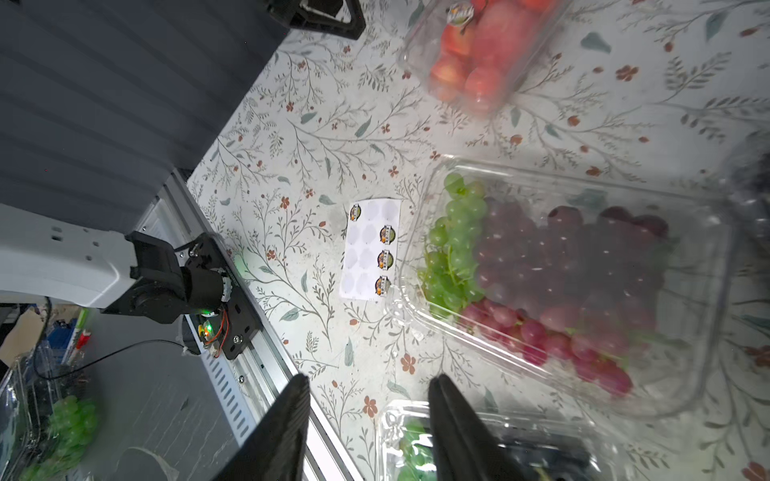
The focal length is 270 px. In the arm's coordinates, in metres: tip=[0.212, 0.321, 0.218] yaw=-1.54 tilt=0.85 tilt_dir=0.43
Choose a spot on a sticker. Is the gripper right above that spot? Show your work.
Sticker: pixel (386, 233)
Where the gripper would land: (456, 348)
Error right in the image ≈ -0.072 m
Error up in the image ≈ 0.121 m
Image right, in the arm's axes = (cos(yaw), sin(yaw)) = (cos(-1.54), sin(-1.54)) = (0.031, -1.000)
Image up, in the arm's axes = (-sin(yaw), cos(yaw)) = (1.000, 0.031)
Move = error right · image right + error up · image up = -0.072 · (0.031, -1.000) + 0.121 · (1.000, 0.031) = (0.119, 0.076) m
Target = tip + move = (0.212, 0.321) + (0.119, 0.076) = (0.331, 0.397) m
Length of the move = √(0.119² + 0.076²) = 0.141 m
Lined up (within 0.02 m)? 0.141 ≥ 0.02, so no
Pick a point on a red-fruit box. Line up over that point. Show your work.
Red-fruit box: pixel (570, 274)
Where the gripper would land: (456, 348)
Error right in the image ≈ 0.096 m
Error up in the image ≈ 0.054 m
Image right, in the arm's axes = (cos(yaw), sin(yaw)) = (cos(-1.54), sin(-1.54)) = (0.031, -1.000)
Image up, in the arm's axes = (-sin(yaw), cos(yaw)) = (1.000, 0.031)
Move = error right · image right + error up · image up = 0.096 · (0.031, -1.000) + 0.054 · (1.000, 0.031) = (0.057, -0.094) m
Target = tip + move = (0.212, 0.321) + (0.057, -0.094) = (0.269, 0.227) m
Length of the move = √(0.057² + (-0.094)²) = 0.110 m
Lined up already (within 0.02 m)? 0.110 ≥ 0.02, so no
